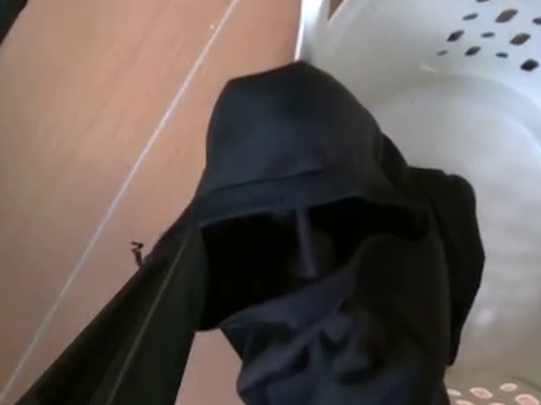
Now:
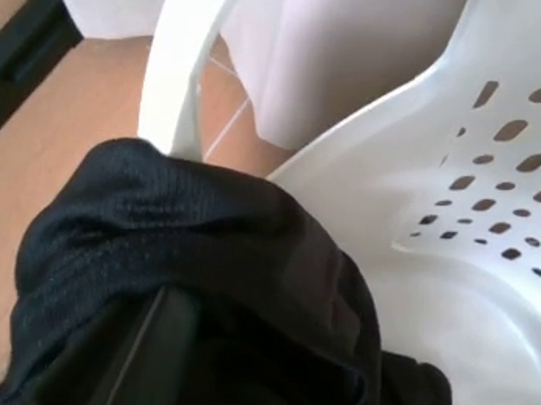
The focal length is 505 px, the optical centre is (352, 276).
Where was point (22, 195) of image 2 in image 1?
[89, 15]
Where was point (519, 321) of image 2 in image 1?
out of view
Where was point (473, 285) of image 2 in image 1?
[502, 102]
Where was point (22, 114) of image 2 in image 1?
out of view
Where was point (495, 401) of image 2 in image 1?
[515, 208]
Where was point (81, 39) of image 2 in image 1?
out of view
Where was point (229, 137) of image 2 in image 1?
out of view
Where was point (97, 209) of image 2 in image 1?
moved
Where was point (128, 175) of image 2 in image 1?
moved
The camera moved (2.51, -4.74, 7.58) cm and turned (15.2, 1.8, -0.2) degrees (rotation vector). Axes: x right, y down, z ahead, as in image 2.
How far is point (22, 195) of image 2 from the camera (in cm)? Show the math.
Same point in image 1: (89, 15)
Lens distortion: small
Corrected for the turn = (89, 15) rotated by (-15.2, -1.8, 0.2) degrees = (95, 164)
Shift in x = 95 - 22 = 73 px
Pixels from centre = 95 - 352 = -257 px
Depth = (focal length * move right - pixels from centre * move ahead) / shift = (505 * 2.51 - (-257) * 7.58) / 73 = (1267.55 - (-1948.06)) / 73 = 3215.61 / 73 = 44.0 cm
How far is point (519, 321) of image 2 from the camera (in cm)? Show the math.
Same point in image 1: out of view, so can't triangulate
Depth: about 49.6 cm
